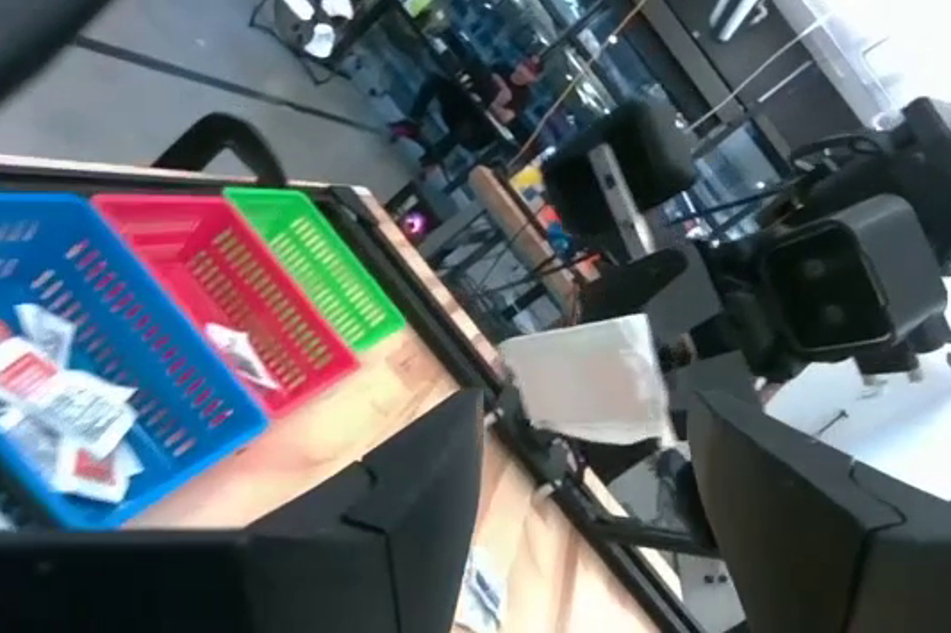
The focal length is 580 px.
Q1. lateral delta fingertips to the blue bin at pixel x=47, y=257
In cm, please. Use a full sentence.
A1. Relative to the jaws, the side-to-side position of the blue bin at pixel x=47, y=257 is 26.0 cm left.

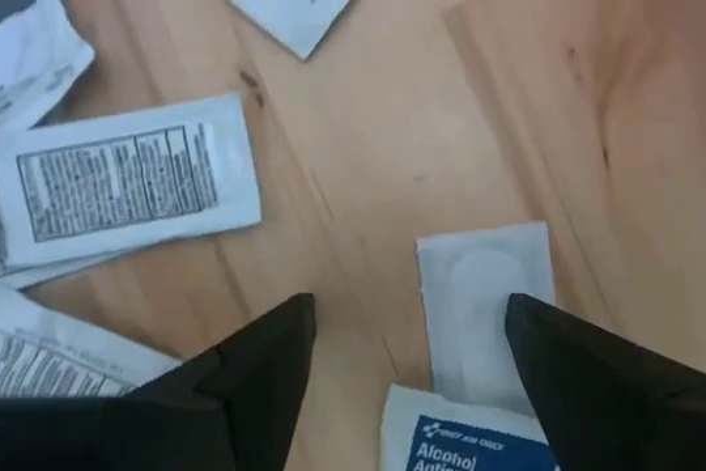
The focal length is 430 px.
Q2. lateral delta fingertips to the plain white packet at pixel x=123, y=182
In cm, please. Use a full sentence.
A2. Relative to the jaws, the side-to-side position of the plain white packet at pixel x=123, y=182 is 6.2 cm left.

